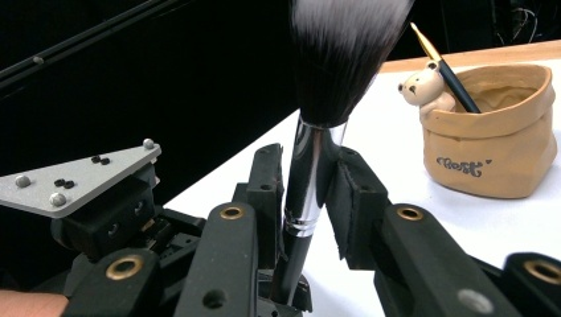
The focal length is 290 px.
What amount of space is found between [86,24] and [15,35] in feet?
0.489

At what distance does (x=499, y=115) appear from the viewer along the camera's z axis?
0.173m

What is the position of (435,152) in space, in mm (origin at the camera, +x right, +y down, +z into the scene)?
(121, -5, 223)

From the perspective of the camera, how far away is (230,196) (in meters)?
0.409

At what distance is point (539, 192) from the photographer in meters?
0.201

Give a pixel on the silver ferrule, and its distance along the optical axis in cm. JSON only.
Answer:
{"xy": [307, 185], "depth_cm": 9.2}

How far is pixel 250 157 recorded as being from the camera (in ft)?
1.606

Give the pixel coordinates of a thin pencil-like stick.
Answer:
(445, 68)

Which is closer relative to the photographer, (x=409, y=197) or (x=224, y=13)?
(x=409, y=197)

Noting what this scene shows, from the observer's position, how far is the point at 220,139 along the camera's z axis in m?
0.961

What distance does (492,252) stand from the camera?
0.182 m

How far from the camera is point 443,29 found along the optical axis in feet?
3.908

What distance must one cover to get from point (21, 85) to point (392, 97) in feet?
2.710

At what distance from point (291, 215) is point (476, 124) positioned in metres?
0.153

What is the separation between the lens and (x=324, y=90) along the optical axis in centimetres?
7.4

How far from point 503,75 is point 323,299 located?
0.212 m

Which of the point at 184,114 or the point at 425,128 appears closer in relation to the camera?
the point at 425,128

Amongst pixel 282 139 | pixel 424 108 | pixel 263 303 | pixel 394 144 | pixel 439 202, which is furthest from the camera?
pixel 282 139

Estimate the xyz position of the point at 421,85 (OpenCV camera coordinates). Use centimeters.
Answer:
(9.9, -5.1, 20.0)
